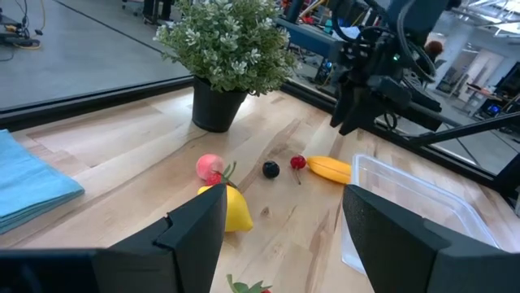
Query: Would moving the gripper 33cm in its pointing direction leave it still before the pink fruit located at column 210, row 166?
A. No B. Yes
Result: A. No
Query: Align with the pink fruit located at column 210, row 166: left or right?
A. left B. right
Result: A. left
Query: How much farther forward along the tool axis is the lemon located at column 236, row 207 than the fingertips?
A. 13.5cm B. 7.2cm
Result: A. 13.5cm
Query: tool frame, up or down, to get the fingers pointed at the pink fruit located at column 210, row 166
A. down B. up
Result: A. down
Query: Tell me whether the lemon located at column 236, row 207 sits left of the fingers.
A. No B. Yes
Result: B. Yes
